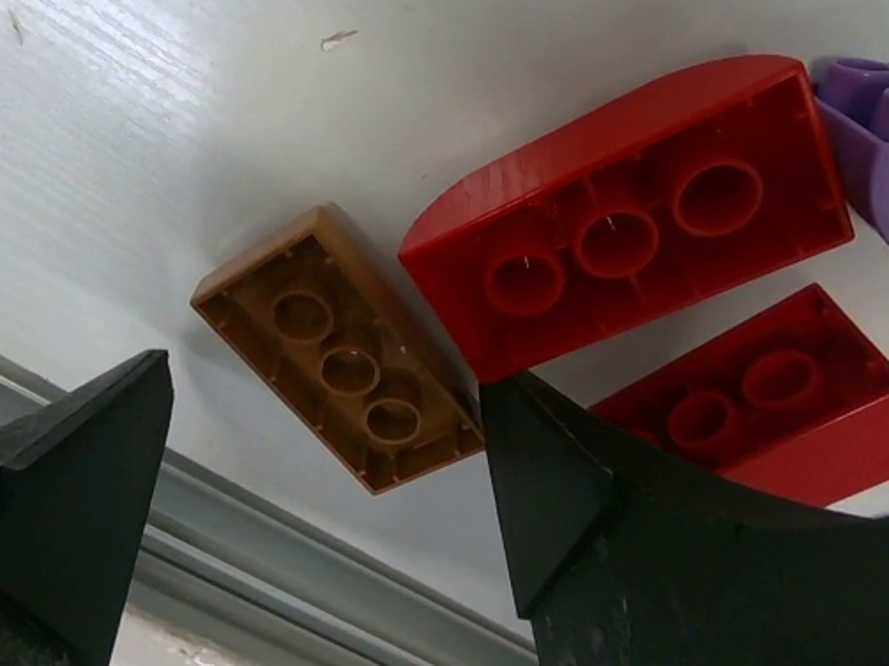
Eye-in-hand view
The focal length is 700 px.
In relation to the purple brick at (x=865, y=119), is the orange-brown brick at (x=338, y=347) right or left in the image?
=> left
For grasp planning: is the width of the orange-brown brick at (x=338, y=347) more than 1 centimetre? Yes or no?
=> yes
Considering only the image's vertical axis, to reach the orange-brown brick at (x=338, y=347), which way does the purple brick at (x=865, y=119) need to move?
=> down
